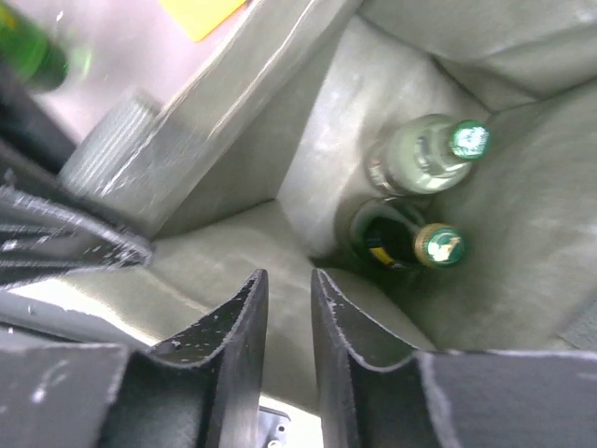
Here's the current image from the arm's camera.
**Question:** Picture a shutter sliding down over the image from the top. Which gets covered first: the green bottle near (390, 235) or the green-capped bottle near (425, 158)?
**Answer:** the green-capped bottle

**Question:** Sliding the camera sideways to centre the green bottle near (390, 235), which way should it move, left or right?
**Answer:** right

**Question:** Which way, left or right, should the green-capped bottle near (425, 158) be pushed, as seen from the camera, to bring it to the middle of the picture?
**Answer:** left

